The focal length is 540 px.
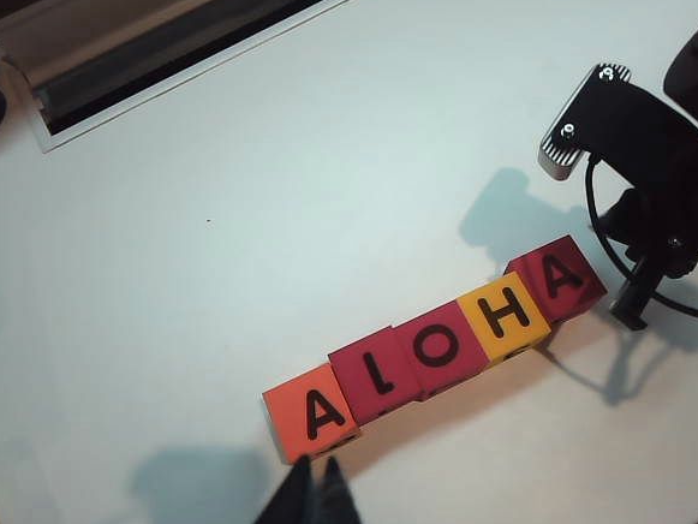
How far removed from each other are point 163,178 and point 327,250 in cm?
17.1

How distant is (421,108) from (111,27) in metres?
0.34

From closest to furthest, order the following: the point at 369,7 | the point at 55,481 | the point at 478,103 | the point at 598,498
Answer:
the point at 598,498 < the point at 55,481 < the point at 478,103 < the point at 369,7

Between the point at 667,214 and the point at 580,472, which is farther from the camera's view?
the point at 580,472

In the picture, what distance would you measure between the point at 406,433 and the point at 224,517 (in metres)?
0.14

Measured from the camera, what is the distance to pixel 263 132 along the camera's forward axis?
1.704 ft

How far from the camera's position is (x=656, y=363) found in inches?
16.10

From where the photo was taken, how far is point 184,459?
0.42m

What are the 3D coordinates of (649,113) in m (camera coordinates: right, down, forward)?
(0.169, -0.084, 0.303)

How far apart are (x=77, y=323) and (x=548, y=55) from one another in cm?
49.1

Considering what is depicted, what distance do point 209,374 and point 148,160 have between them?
0.706 ft

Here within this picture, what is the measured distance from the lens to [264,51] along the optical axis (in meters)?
0.56

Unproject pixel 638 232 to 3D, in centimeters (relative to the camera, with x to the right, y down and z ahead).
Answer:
(17.5, -1.8, 32.4)

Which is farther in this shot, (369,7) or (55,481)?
(369,7)

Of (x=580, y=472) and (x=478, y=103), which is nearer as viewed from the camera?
(x=580, y=472)

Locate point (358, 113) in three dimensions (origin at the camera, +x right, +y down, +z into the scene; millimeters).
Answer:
(9, -141, 518)

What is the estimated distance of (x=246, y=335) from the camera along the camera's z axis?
44.7 cm

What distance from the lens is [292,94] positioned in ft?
1.75

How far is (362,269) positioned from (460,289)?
8.3 cm

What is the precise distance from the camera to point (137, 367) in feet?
1.46

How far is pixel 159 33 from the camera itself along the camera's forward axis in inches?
22.72

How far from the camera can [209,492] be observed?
0.41 m

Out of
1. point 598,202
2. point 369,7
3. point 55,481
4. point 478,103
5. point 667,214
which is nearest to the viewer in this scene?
point 667,214
